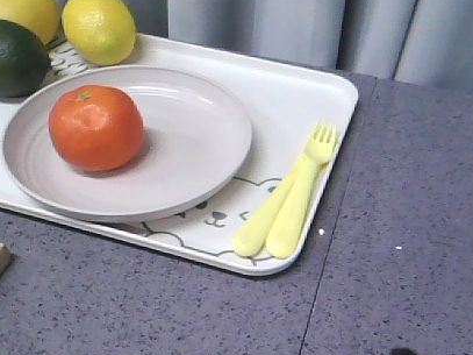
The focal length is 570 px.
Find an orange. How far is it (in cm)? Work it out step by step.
Position in the image: (95, 126)
Edges: (49, 128), (143, 128)
Apparent size = 143 - 49 = 94 px
Physical size ~ 6.9 cm
Depth = focal length * physical size / apparent size = 570 * 6.9 / 94 = 41.8 cm
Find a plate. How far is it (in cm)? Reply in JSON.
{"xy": [196, 123], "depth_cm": 51.5}
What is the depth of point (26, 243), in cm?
41.6
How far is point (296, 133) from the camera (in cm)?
51.4
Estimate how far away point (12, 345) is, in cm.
35.7
